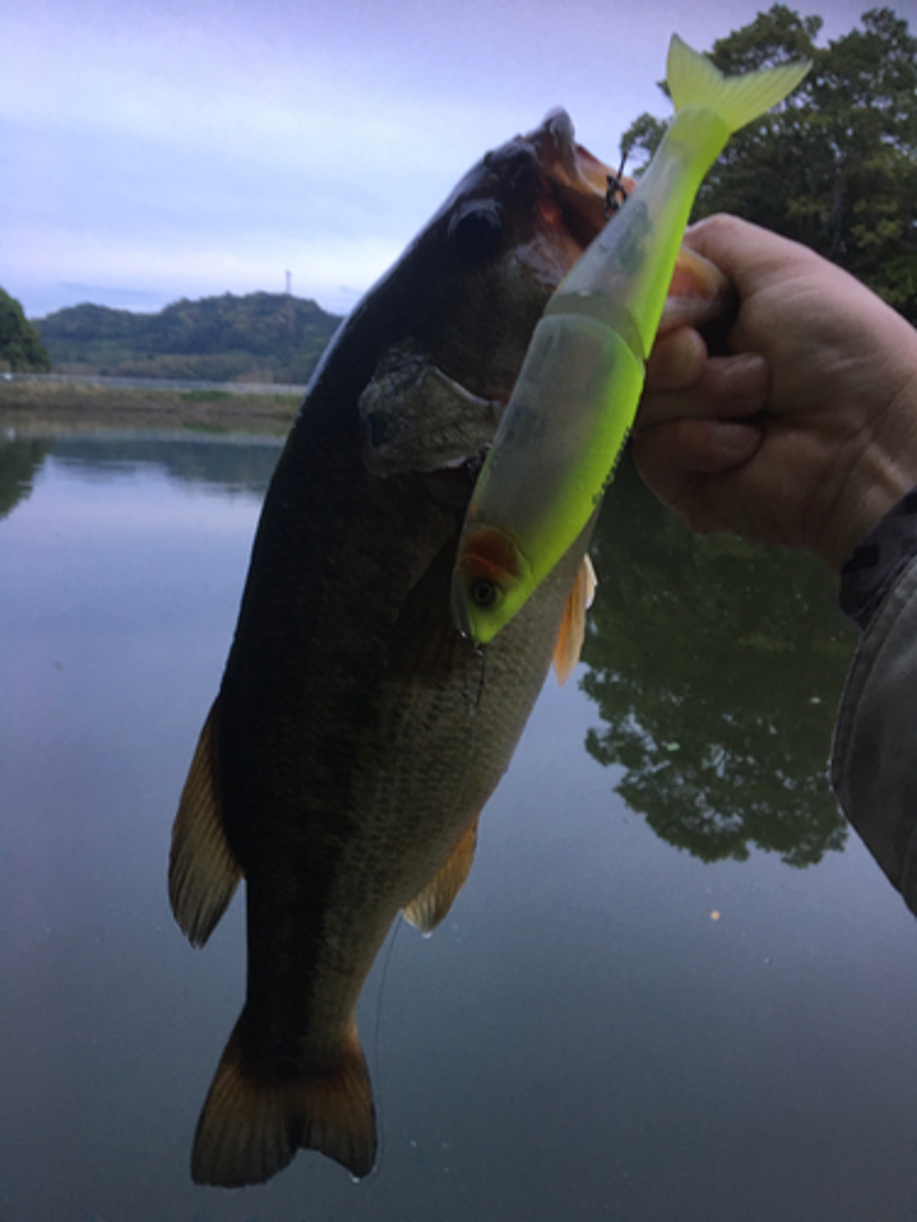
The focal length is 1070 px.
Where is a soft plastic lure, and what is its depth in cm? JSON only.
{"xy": [595, 358], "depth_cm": 32.2}
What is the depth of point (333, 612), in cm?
47.7
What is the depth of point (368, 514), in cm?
46.9
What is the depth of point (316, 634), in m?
0.481
